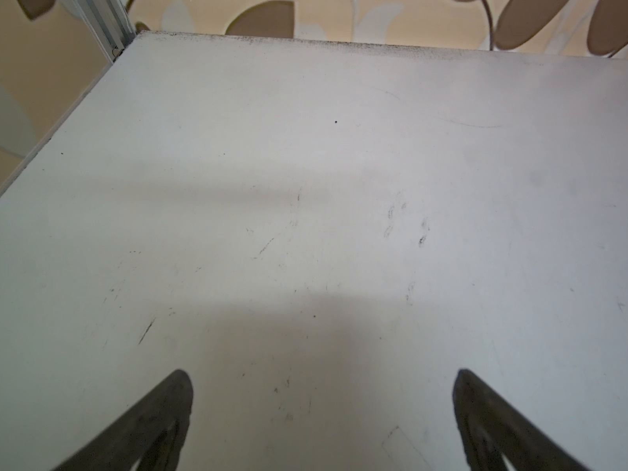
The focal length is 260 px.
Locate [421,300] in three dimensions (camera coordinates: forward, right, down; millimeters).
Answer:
(159, 66, 38)

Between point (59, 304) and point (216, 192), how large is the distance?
0.11 metres

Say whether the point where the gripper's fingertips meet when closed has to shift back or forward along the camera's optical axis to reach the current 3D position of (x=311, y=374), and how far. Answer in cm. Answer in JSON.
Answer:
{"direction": "forward", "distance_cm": 4.6}

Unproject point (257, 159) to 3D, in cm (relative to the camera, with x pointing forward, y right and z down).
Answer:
(22.2, -4.7, -5.9)

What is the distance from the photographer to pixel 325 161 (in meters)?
0.22

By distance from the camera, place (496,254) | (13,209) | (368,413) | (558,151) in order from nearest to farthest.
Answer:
(368,413), (496,254), (13,209), (558,151)

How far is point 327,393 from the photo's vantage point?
0.445ft

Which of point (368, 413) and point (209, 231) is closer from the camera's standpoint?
point (368, 413)

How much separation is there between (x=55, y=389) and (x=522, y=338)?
253mm

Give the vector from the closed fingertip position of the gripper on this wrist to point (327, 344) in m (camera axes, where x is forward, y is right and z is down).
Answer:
(0.054, 0.005, 0.006)

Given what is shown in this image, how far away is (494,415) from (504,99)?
305 millimetres

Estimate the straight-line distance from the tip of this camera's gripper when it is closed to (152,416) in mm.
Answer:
52

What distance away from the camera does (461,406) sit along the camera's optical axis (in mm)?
87

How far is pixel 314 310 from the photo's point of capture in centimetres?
15.7

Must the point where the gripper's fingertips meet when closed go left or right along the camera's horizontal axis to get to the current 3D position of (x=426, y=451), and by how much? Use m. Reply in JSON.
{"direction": "right", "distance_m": 0.050}

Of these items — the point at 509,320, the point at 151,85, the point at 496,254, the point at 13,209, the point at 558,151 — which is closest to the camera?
the point at 509,320

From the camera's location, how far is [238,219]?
19.1 centimetres

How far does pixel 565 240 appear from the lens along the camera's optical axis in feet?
0.59

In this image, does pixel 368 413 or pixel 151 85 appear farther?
pixel 151 85

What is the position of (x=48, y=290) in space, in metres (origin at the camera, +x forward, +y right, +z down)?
(0.165, -0.160, 0.031)

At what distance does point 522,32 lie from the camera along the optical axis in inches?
12.90

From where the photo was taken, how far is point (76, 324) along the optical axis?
155 millimetres

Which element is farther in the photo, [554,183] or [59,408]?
[554,183]

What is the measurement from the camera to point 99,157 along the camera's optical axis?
223 mm

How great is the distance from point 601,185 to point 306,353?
0.27m

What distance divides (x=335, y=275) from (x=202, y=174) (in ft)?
0.43

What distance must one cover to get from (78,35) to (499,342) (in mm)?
503
